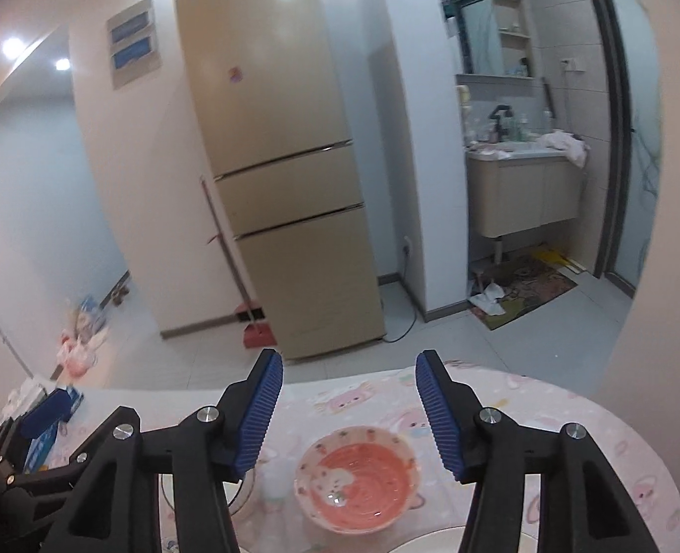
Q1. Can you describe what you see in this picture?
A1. Your gripper is over a table with a cartoon-print cloth and a pink bowl, with a tall fridge and a washbasin area in the background.

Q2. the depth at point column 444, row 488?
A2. 25.3 cm, roughly.

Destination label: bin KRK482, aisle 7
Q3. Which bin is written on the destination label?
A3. KRK482

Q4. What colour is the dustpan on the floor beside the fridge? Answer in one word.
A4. Red

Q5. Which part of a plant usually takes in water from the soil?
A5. The roots

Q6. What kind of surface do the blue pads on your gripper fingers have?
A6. Fine parallel ridges

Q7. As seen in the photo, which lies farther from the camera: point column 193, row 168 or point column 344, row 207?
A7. The more distant is point column 193, row 168.

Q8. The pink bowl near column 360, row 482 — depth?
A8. The camera is 27.6 cm from the pink bowl near column 360, row 482.

